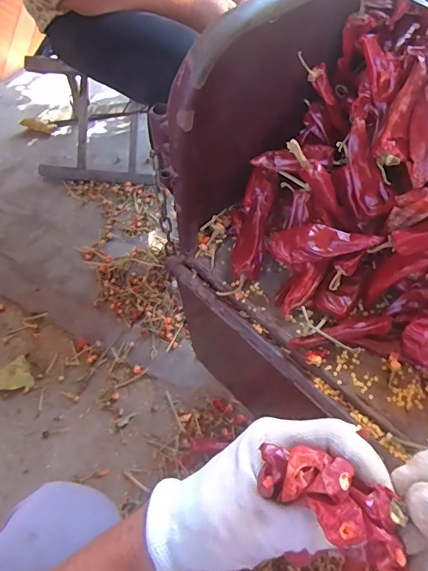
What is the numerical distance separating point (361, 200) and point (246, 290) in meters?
0.14

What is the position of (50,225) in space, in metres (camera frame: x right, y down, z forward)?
(-0.355, -0.135, 0.971)

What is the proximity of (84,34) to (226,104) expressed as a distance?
543mm

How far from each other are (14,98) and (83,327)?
69.1 centimetres

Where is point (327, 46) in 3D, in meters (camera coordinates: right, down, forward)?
(0.112, -0.237, 0.399)

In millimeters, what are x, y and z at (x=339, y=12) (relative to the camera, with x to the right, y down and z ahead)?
(118, -258, 377)

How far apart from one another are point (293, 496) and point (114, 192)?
0.89 metres

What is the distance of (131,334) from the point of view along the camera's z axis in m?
0.85

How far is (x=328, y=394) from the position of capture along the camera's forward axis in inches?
14.74

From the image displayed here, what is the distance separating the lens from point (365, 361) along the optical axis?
381mm

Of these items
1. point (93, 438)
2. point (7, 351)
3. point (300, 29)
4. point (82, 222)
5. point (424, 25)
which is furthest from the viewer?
point (82, 222)

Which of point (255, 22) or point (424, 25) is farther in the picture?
point (424, 25)

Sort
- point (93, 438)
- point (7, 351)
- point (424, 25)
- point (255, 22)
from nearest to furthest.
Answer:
point (255, 22)
point (424, 25)
point (93, 438)
point (7, 351)

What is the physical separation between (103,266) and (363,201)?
2.098ft

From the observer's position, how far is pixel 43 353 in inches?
34.38

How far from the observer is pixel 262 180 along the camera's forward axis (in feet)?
1.46

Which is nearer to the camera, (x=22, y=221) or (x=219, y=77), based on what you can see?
(x=219, y=77)

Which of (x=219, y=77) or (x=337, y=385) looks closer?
(x=219, y=77)

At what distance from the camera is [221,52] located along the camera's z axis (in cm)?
28.6

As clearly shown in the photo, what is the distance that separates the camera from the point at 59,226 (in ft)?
3.18

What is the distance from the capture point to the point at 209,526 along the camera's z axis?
0.25 metres

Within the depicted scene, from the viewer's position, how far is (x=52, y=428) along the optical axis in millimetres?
814

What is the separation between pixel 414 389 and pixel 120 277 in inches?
25.45
